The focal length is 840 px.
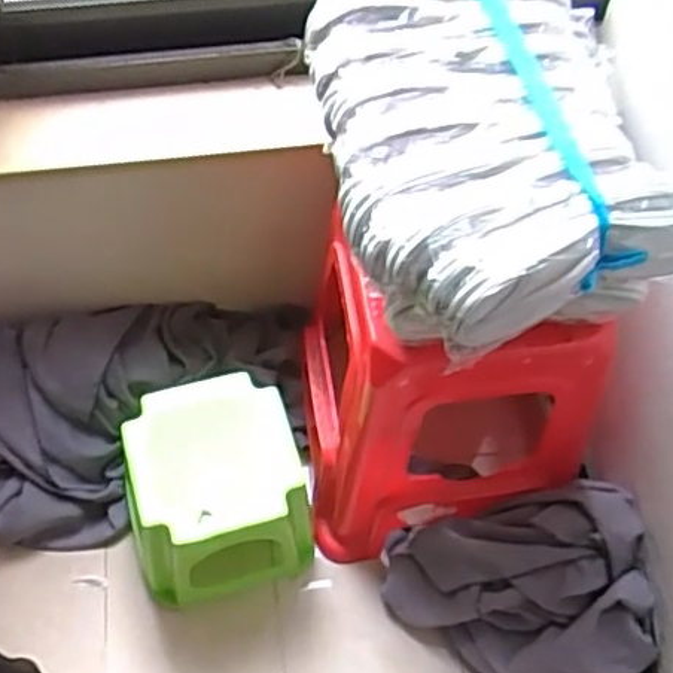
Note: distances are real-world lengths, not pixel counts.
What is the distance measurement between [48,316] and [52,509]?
1.021 ft

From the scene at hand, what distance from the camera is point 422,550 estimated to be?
1202mm

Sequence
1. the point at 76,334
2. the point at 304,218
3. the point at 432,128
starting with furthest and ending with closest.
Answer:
the point at 76,334, the point at 304,218, the point at 432,128

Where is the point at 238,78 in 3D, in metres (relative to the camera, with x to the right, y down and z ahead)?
(-0.131, -0.347, 1.128)

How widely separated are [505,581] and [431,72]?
68.4 cm

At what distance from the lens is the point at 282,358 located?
53.25 inches

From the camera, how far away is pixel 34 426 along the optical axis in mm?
1275

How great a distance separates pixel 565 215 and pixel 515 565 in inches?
22.10

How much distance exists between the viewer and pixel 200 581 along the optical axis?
3.927ft

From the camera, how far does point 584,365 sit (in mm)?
974

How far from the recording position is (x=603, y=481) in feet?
3.915

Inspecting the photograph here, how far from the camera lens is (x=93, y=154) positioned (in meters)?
1.062

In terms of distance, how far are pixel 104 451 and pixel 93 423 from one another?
2.04 inches

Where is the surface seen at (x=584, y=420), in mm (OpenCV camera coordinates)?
(322, 109, 1097)

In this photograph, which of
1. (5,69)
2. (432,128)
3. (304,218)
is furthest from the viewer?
(304,218)

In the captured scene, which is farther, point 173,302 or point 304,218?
point 173,302

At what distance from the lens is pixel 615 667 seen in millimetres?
1118

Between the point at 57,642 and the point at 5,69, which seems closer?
the point at 5,69

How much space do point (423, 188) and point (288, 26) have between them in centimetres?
42.3

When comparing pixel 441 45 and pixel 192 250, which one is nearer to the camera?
pixel 441 45

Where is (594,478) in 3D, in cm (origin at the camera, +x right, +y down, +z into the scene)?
(37.0, 20.4, 121.0)

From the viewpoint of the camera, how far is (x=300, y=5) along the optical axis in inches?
42.26

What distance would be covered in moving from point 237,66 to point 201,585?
0.727 meters
